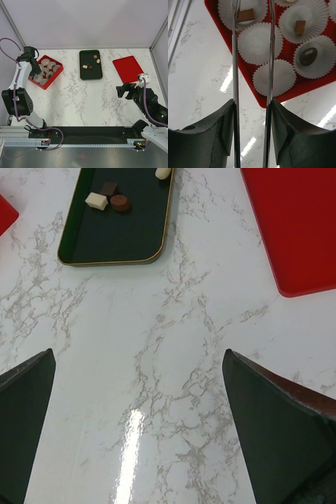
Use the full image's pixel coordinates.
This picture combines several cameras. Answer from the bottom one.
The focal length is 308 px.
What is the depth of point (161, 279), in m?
0.452
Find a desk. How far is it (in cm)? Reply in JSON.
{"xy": [126, 323], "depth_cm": 44.2}
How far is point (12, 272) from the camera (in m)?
0.555
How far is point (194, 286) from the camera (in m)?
0.430
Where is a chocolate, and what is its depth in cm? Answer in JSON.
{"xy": [120, 202], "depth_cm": 50.9}
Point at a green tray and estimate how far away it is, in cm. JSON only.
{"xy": [117, 236], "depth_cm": 50.5}
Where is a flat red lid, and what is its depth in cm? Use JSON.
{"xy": [330, 206], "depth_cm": 41.0}
